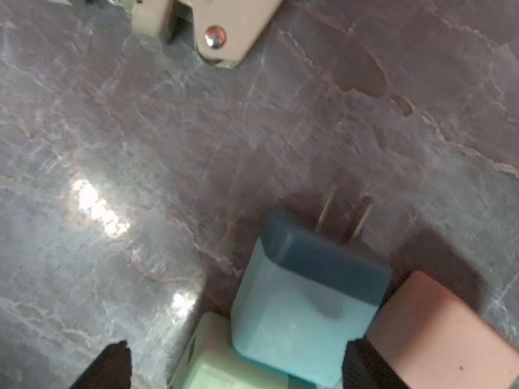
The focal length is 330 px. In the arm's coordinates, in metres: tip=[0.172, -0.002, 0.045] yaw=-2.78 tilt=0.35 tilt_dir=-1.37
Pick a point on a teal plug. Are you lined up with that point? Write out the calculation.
Teal plug: at (304, 311)
Going straight down, the gripper lands at: (233, 321)
Gap right in the image ≈ 0.023 m
Gap up in the image ≈ 0.005 m
Image right, in the arm's axes = (cos(yaw), sin(yaw)) = (cos(-2.78), sin(-2.78)) = (-0.935, -0.354)
Image up, in the arm's axes = (-sin(yaw), cos(yaw)) = (0.354, -0.935)
Move = gap right × image right + gap up × image up = 0.023 × (-0.935, -0.354) + 0.005 × (0.354, -0.935) = (-0.020, -0.013) m
Goal = tip + move = (0.172, -0.002) + (-0.020, -0.013) = (0.152, -0.015) m
Length of the move = √((-0.020)² + (-0.013)²) = 0.024 m
Lined up (within 0.02 m)? 0.024 ≥ 0.02, so no
